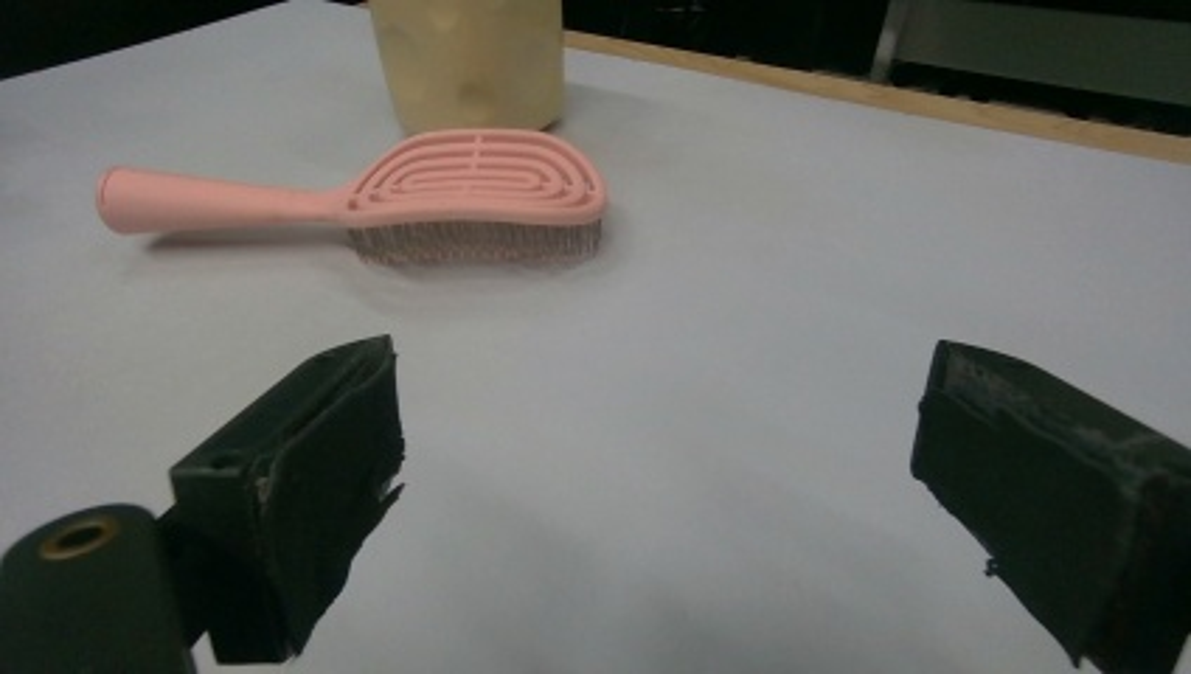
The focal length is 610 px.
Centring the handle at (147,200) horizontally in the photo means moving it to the right.
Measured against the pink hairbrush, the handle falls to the left in the image.
